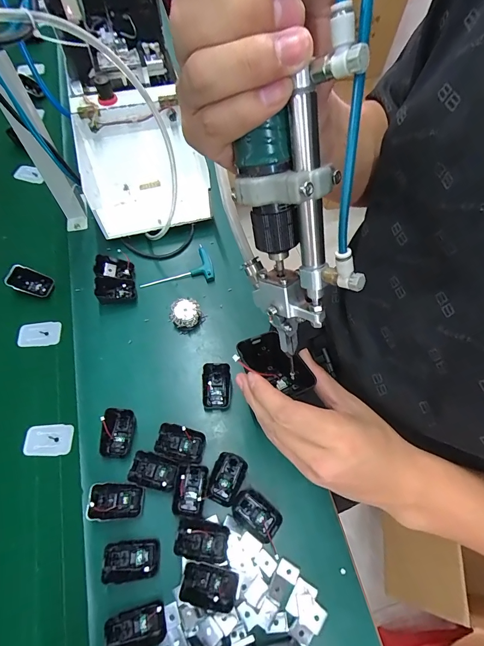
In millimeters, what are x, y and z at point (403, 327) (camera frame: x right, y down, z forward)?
(131, 4, 273)

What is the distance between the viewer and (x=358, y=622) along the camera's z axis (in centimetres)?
43.5

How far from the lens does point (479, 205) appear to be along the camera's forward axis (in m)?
0.197

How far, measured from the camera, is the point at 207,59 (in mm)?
135

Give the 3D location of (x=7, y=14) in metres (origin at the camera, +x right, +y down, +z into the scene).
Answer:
(-0.194, -0.256, 0.279)

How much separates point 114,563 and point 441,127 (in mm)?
569

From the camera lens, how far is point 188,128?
0.176 metres

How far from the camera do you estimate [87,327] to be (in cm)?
58.4

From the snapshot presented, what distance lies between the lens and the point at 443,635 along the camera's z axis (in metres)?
0.900

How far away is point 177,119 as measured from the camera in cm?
66.7

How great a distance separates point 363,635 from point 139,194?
0.824m

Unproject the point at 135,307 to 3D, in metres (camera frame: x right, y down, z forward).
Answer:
(-0.197, -0.029, 0.618)

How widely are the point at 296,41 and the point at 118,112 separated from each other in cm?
63.6

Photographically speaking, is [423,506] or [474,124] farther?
[423,506]

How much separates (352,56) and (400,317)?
200 mm

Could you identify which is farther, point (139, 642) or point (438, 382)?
point (139, 642)

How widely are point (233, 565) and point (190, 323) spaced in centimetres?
35.9

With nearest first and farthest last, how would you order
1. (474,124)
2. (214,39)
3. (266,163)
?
(214,39) < (266,163) < (474,124)

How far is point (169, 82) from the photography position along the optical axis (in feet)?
2.214

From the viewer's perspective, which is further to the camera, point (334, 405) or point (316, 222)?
point (334, 405)

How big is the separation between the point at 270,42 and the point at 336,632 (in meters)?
0.590

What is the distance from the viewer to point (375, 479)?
0.759 ft

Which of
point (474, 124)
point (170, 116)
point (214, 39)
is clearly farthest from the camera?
point (170, 116)
